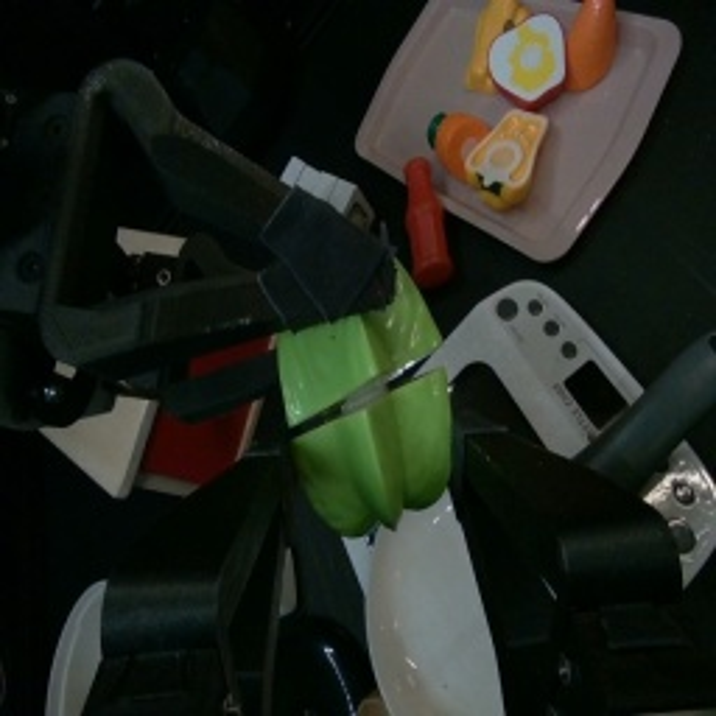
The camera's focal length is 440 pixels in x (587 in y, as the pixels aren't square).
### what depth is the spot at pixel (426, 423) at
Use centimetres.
11.7 cm.

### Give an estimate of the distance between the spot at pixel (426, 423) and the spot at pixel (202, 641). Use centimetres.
6.7 cm.

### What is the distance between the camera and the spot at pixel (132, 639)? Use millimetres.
69 mm.

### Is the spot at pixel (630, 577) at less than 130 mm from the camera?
Yes.

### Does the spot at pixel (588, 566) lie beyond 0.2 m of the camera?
No.

